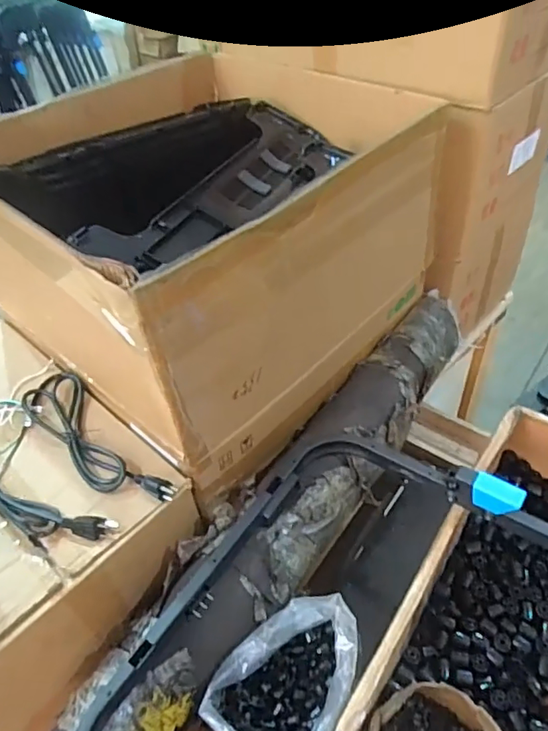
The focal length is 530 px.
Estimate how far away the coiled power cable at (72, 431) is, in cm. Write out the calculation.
Edge pixels: (52, 374), (165, 501)
Actual span ~ 22.6 cm
Span in pixels = sqrt((165 - 52)**2 + (501 - 374)**2) = 170 px
Distance from the camera = focal length * actual span / span in pixels = 530 * 22.6 / 170 = 70.5 cm
